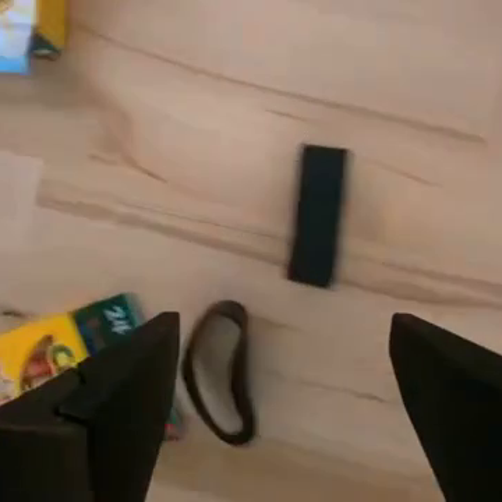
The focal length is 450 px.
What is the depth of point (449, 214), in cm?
18.9
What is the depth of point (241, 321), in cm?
19.8
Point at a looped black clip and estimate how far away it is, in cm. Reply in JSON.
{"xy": [222, 368], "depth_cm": 20.3}
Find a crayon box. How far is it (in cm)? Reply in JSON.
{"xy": [7, 368], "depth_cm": 18.5}
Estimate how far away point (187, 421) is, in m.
0.207
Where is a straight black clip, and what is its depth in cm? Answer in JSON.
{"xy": [320, 215], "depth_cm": 19.0}
